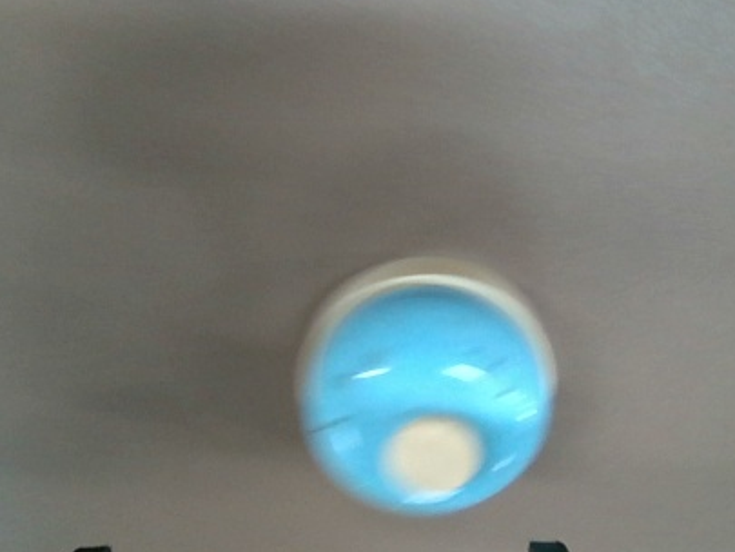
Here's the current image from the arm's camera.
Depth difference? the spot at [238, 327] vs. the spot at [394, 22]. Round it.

3 cm

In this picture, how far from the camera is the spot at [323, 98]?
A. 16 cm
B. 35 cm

A

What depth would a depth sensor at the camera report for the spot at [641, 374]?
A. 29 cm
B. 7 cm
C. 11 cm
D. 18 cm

D

